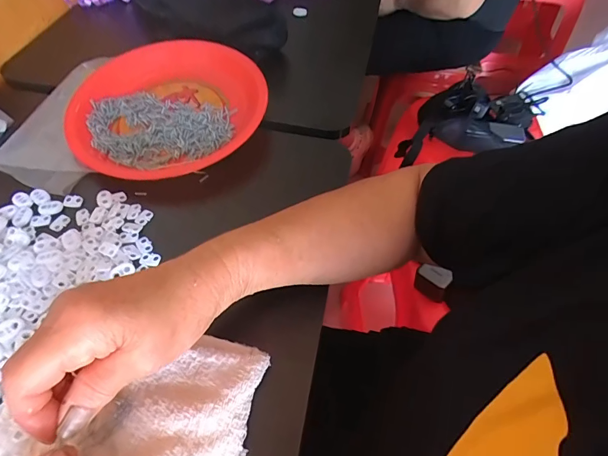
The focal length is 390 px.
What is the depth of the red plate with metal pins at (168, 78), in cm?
45.0
